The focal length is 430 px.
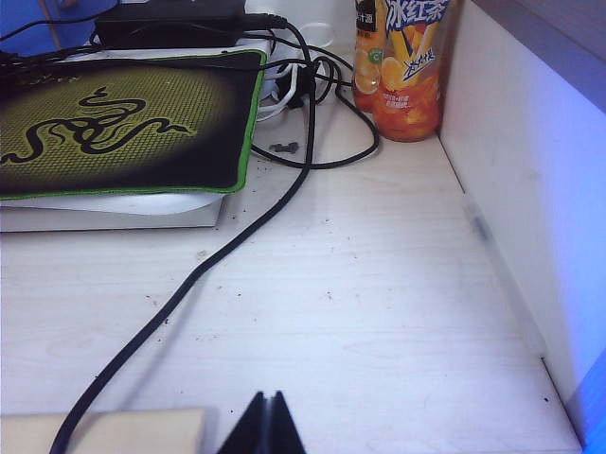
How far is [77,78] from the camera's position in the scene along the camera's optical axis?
423mm

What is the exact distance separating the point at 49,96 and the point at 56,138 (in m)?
0.092

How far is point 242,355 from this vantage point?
0.247 metres

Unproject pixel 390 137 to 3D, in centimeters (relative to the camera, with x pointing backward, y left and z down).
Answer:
(-43.6, -8.3, -8.9)

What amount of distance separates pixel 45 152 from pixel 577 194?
339 millimetres

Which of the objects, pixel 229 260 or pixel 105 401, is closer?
pixel 105 401

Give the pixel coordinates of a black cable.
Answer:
[240, 238]

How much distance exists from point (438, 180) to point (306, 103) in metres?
0.201

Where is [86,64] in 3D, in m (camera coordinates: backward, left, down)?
(-0.454, 0.233, -0.169)

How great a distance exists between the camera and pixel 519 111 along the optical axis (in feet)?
0.882

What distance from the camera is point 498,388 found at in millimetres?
228

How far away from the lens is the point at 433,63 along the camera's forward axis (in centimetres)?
38.8

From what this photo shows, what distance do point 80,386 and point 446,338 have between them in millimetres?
206

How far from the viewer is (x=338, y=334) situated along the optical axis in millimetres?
256

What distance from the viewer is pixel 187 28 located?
473mm

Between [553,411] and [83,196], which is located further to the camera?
[83,196]

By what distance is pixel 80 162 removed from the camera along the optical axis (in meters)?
0.301

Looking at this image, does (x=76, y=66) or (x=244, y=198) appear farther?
(x=76, y=66)
